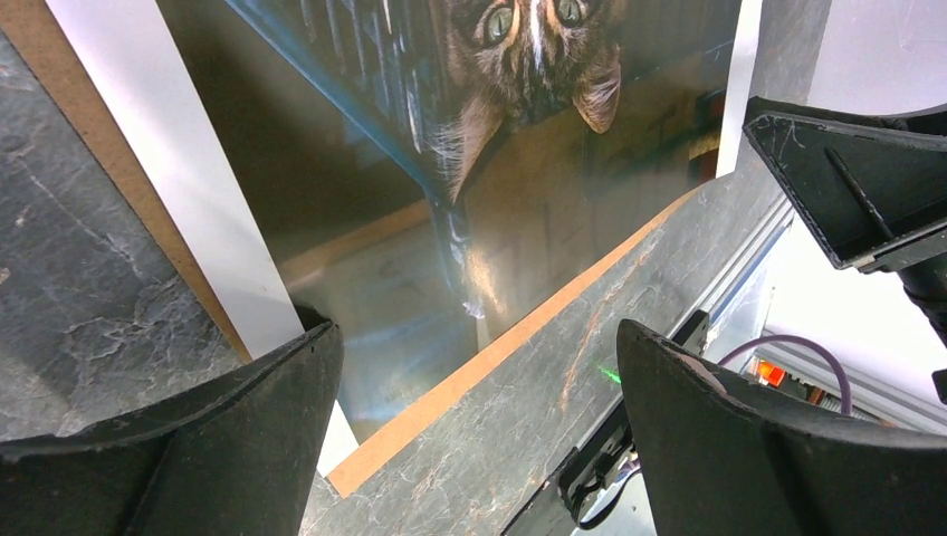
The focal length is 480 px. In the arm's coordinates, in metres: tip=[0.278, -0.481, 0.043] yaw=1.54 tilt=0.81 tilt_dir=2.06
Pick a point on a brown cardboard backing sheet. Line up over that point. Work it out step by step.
Brown cardboard backing sheet: at (34, 45)
Spot straight below the gripper: (413, 290)
Error right in the picture ~ -0.076 m
Error up in the picture ~ 0.082 m
Picture right, in the arm's axes = (cos(yaw), sin(yaw)) = (cos(1.54), sin(1.54)) = (0.031, 1.000)
Picture up, in the arm's axes = (-sin(yaw), cos(yaw)) = (-1.000, 0.031)
Move = error right * picture right + error up * picture up = -0.076 * (0.031, 1.000) + 0.082 * (-1.000, 0.031) = (-0.084, -0.073) m
Target = tip + move = (0.278, -0.481) + (-0.084, -0.073) = (0.194, -0.554) m
Distance to move = sqrt((-0.084)**2 + (-0.073)**2) = 0.111 m
Already lined up (within 0.02 m)? 0.111 >= 0.02, so no
